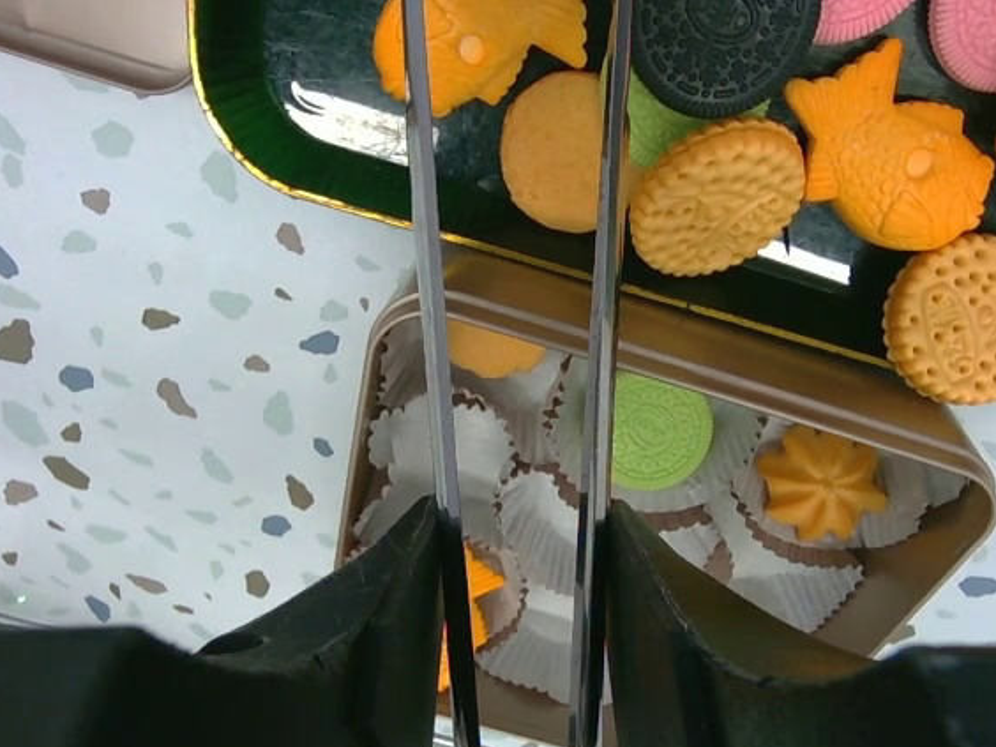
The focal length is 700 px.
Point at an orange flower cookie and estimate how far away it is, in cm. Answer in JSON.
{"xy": [818, 486], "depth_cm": 23.6}
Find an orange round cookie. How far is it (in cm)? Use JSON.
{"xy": [553, 154], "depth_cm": 19.2}
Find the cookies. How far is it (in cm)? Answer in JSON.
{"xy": [716, 195], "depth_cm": 17.9}
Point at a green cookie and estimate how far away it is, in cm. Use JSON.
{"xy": [659, 433], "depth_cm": 23.9}
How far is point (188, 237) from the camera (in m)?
0.235
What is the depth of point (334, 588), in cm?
9.4
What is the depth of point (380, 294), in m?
0.239
